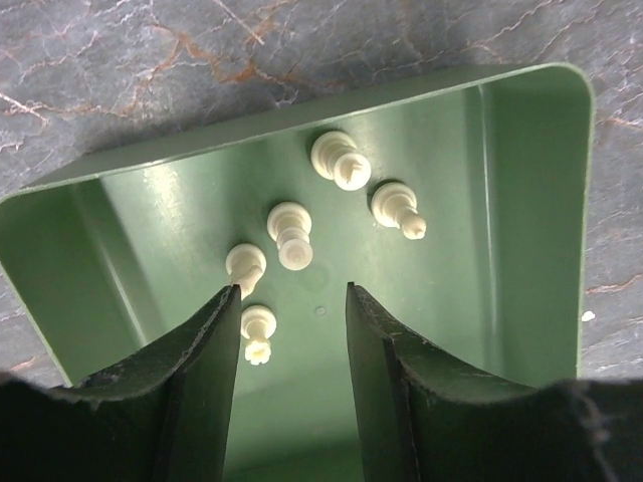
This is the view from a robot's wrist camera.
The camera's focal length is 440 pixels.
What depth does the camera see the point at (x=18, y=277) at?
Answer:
Around 12.8 cm
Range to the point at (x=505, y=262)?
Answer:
Around 20.9 cm
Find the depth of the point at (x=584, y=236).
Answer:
Around 14.8 cm
